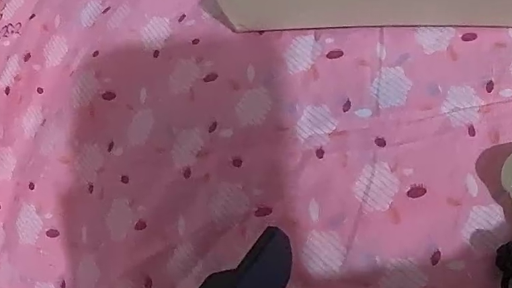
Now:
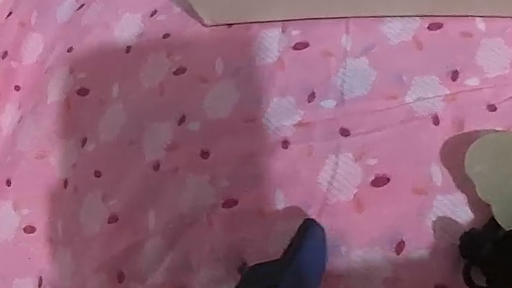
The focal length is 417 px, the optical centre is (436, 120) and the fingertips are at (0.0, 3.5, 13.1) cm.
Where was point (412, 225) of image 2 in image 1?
[448, 235]
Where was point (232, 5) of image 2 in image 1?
[264, 12]
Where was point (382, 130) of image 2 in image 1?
[418, 140]
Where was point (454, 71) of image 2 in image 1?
[489, 82]
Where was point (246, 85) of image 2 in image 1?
[279, 93]
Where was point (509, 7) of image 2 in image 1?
out of view
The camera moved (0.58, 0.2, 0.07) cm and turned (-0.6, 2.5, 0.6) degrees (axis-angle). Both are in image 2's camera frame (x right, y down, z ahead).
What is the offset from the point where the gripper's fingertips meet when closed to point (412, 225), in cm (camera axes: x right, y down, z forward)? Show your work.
Same point in image 1: (448, 235)
Lens distortion: small
With the camera's turn undone = (448, 235) rotated by (0.6, -2.5, -0.6) degrees = (431, 230)
Disparity in x = 431 - 412 = 19 px
Pixels from centre = 431 - 436 = -5 px
Depth = (focal length * move right - pixels from centre * move ahead) / disparity = (417 * 0.58 - (-5) * 0.07) / 19 = (241.86 - (-0.35)) / 19 = 242.21 / 19 = 12.7 cm
Right of the camera = (x - centre x) * depth / focal length = (412 - 436) * 12.7 / 417 = -0.7 cm
Down from the camera = (y - centre y) * depth / focal length = (225 - 120) * 12.7 / 417 = 3.2 cm
Offset = (right, down, depth) - fingertips = (-0.7, 3.2, 12.7) - (0.0, 3.5, 13.1) = (-0.7, -0.3, -0.4) cm
Between the fingers? yes
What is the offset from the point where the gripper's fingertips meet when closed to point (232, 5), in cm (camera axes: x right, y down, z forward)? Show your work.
Same point in image 1: (264, 12)
Lens distortion: too large to triangulate
Depth ~ 13.9 cm
Right of the camera ~ -7.6 cm
Down from the camera ~ -4.3 cm
Offset = (right, down, depth) - fingertips = (-7.6, -4.3, 13.9) - (0.0, 3.5, 13.1) = (-7.6, -7.8, 0.8) cm
Between the fingers? no
